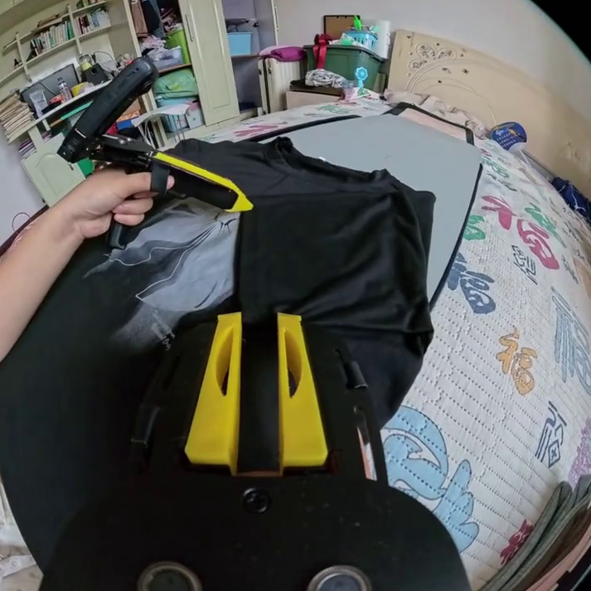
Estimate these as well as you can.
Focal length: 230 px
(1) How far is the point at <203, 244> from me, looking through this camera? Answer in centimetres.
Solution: 29 centimetres.
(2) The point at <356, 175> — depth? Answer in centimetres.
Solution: 39 centimetres.
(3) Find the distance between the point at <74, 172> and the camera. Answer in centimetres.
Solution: 143 centimetres.
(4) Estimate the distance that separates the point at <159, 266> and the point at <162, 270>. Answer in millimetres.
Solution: 10 millimetres.
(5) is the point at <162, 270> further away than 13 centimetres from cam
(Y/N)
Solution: Y.
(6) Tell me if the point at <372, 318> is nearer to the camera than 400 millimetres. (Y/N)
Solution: Y.
